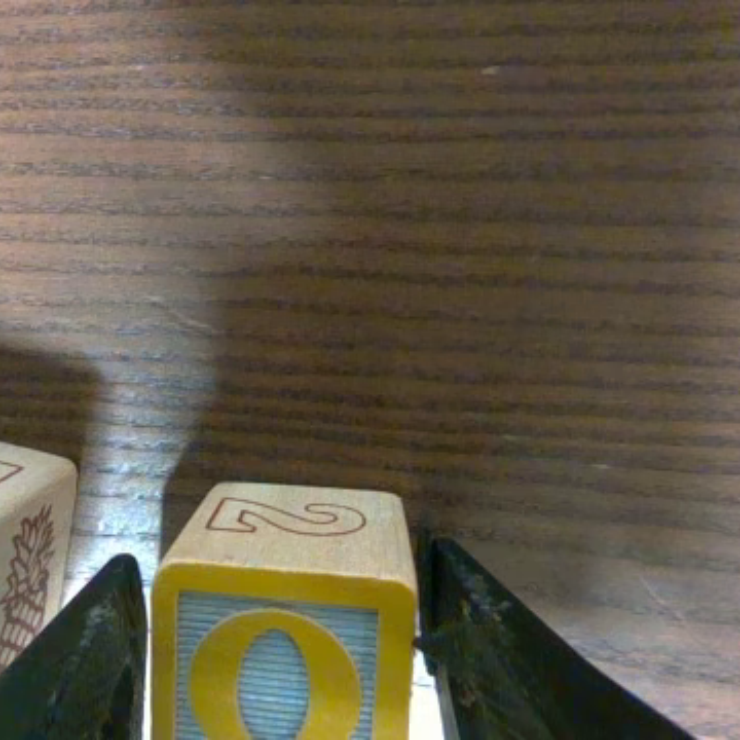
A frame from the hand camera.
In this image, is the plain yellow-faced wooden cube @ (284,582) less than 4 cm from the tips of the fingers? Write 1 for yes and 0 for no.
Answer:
1
